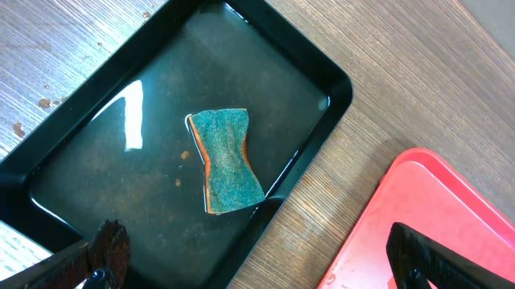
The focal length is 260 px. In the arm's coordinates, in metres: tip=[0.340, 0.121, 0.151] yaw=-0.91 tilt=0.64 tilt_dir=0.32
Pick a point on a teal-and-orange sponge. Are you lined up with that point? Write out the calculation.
Teal-and-orange sponge: at (228, 160)
Where the gripper would land if lowered straight down: (218, 205)
Gap right in the image ≈ 0.007 m
Gap up in the image ≈ 0.038 m
Image right, in the arm's axes = (cos(yaw), sin(yaw)) = (cos(-0.91), sin(-0.91)) = (0.614, -0.790)
Image up, in the arm's axes = (-sin(yaw), cos(yaw)) = (0.790, 0.614)
Move = gap right × image right + gap up × image up = 0.007 × (0.614, -0.790) + 0.038 × (0.790, 0.614) = (0.034, 0.018) m
New position = tip + move = (0.340, 0.121) + (0.034, 0.018) = (0.374, 0.139) m
Length of the move = √(0.034² + 0.018²) = 0.038 m
Lined up (within 0.02 m)? 0.038 ≥ 0.02, so no
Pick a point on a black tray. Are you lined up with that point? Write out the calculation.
Black tray: at (73, 185)
Where the gripper would land if lowered straight down: (218, 205)
Gap right in the image ≈ -0.120 m
Gap up in the image ≈ 0.015 m
Image right, in the arm's axes = (cos(yaw), sin(yaw)) = (cos(-0.91), sin(-0.91)) = (0.614, -0.790)
Image up, in the arm's axes = (-sin(yaw), cos(yaw)) = (0.790, 0.614)
Move = gap right × image right + gap up × image up = -0.120 × (0.614, -0.790) + 0.015 × (0.790, 0.614) = (-0.062, 0.104) m
New position = tip + move = (0.340, 0.121) + (-0.062, 0.104) = (0.278, 0.225) m
Length of the move = √((-0.062)² + 0.104²) = 0.121 m
Lined up (within 0.02 m)? 0.121 ≥ 0.02, so no
